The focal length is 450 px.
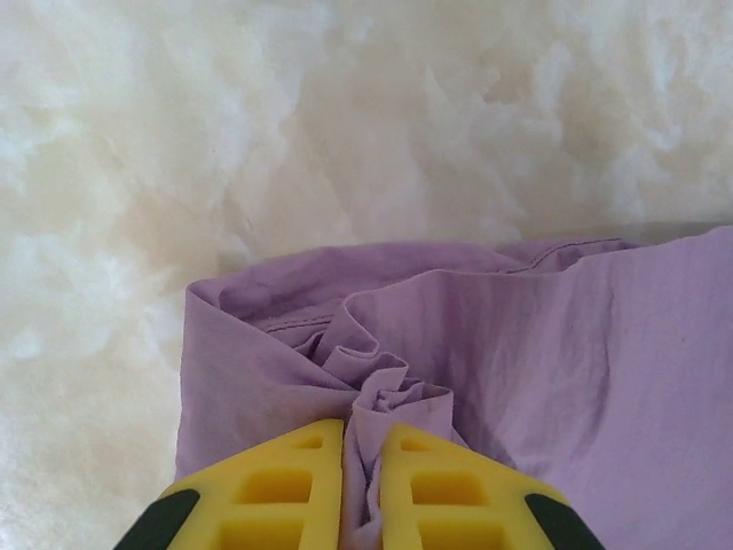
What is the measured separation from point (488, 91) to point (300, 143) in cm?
6.7

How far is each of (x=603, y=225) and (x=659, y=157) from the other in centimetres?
4.1

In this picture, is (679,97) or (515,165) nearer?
(515,165)

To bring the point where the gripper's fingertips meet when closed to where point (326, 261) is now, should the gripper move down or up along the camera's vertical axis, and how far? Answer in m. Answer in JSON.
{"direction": "up", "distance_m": 0.039}

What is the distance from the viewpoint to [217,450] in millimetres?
114

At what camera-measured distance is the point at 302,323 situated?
126 millimetres

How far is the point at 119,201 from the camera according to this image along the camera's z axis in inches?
4.29

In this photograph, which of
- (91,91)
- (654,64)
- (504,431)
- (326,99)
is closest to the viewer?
(91,91)

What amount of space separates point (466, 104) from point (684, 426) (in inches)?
6.42

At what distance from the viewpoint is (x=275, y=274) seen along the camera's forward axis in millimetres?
124

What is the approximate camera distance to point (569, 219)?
165mm

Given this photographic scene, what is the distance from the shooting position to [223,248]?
11.9 centimetres

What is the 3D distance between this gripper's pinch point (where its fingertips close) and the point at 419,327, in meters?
0.05

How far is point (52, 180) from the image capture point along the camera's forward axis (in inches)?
4.07

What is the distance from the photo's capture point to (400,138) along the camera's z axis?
0.446 feet

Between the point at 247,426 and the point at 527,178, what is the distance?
0.12 meters

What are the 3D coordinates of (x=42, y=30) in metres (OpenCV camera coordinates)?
(-0.071, -0.056, 0.100)

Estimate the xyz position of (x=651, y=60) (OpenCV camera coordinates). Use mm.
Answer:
(114, -86, 174)

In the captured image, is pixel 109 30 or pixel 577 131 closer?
pixel 109 30

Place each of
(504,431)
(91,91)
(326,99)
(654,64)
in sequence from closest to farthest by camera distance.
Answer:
(91,91)
(326,99)
(504,431)
(654,64)

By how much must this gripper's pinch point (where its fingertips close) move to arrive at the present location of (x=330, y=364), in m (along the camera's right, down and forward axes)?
(-0.008, -0.012, 0.025)

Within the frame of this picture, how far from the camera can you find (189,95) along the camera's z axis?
0.370 ft

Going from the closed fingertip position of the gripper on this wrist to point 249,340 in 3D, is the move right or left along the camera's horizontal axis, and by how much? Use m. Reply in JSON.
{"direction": "left", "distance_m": 0.028}

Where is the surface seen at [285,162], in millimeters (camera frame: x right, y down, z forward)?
(-20, -32, 123)

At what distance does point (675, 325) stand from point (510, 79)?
119 mm

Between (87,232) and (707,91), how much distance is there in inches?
9.33
